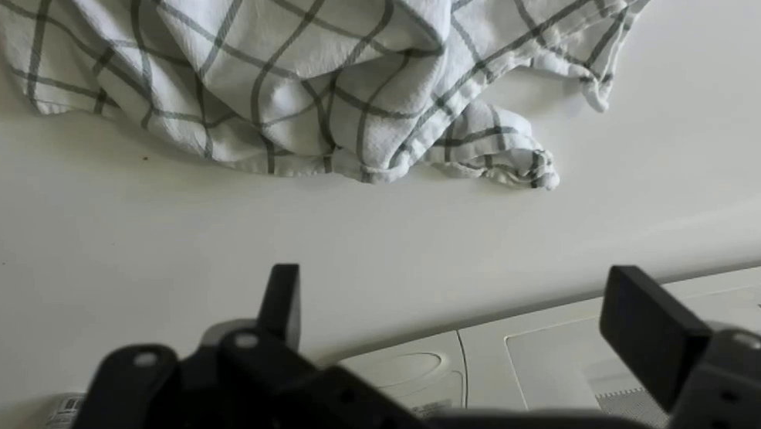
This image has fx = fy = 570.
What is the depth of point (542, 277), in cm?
42.9
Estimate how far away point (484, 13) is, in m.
0.327
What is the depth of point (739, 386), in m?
0.090
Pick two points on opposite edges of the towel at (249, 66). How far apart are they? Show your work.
Actual size ≈ 35.8 cm
Opposite edges: (9, 66), (614, 66)
Size in pixels = 614 - 9 = 605 px
